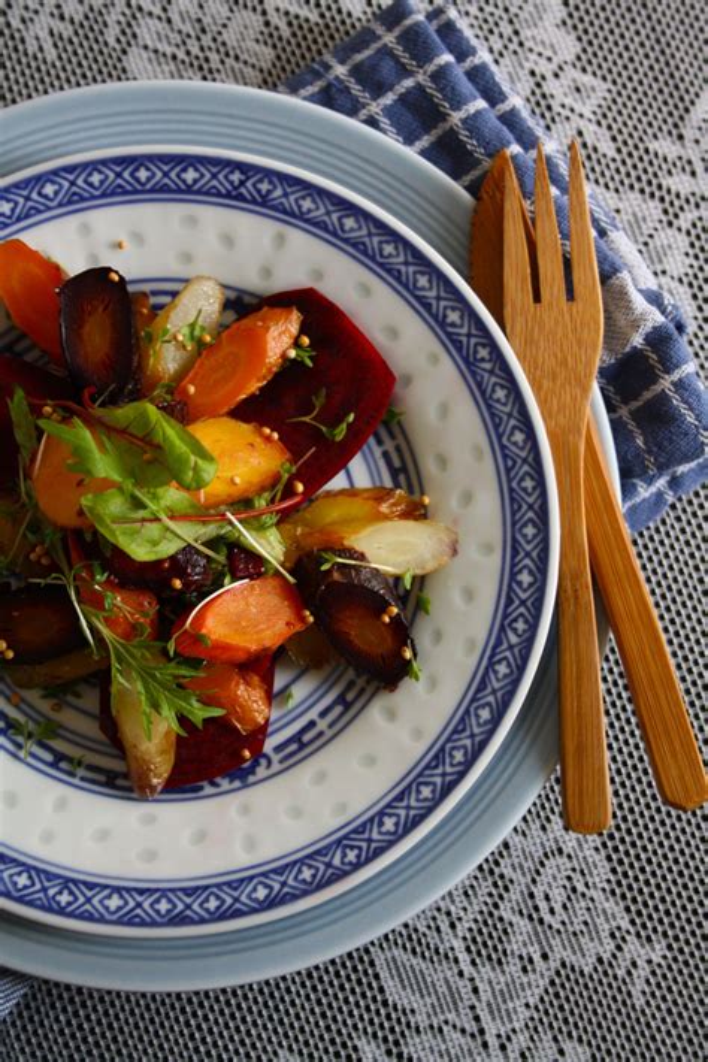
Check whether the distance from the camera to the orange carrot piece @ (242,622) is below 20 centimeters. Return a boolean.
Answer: False
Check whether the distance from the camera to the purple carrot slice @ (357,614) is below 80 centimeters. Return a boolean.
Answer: True
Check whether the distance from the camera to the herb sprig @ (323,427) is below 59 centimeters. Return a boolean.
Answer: True
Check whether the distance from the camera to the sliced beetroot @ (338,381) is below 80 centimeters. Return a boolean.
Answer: True
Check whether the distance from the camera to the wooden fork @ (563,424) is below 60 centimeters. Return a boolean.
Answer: True
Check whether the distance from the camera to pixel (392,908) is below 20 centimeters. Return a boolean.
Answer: False
